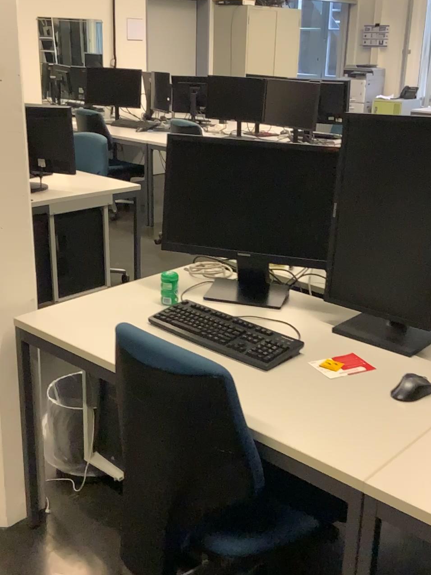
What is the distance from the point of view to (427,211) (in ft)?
6.17

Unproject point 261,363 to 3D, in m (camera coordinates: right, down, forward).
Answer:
(0.12, 0.19, 1.85)

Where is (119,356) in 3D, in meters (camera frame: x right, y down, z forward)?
(-0.20, 0.15, 1.54)

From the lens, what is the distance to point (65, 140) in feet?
13.5

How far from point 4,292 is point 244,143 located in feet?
2.77

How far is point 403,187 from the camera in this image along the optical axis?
6.31 ft

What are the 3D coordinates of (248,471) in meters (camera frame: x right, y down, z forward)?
(0.07, 0.38, 1.48)

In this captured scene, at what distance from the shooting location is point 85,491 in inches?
98.7

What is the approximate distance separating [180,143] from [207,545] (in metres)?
1.22

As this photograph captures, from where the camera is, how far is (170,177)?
2292 mm

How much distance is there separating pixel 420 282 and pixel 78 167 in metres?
2.84

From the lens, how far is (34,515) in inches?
94.6

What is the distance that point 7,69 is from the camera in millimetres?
1979

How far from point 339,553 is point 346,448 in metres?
0.41

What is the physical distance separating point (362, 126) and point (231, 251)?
22.2 inches

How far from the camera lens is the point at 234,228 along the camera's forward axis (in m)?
2.25

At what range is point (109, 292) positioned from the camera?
7.66 feet

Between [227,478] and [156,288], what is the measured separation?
3.15 ft
